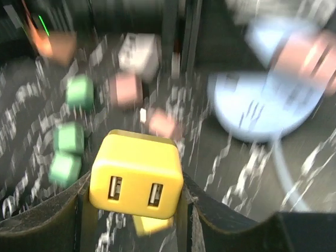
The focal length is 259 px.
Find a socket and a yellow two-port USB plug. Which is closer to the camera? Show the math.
Socket: pixel (254, 104), depth: about 25.5 cm
Yellow two-port USB plug: pixel (136, 172), depth: about 11.1 cm
Compare the depths: 11.1 < 25.5
Closer: yellow two-port USB plug
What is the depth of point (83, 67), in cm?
47.7
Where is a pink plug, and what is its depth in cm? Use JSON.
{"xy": [317, 56], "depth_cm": 19.1}
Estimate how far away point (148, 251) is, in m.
0.350
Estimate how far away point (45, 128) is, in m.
0.484
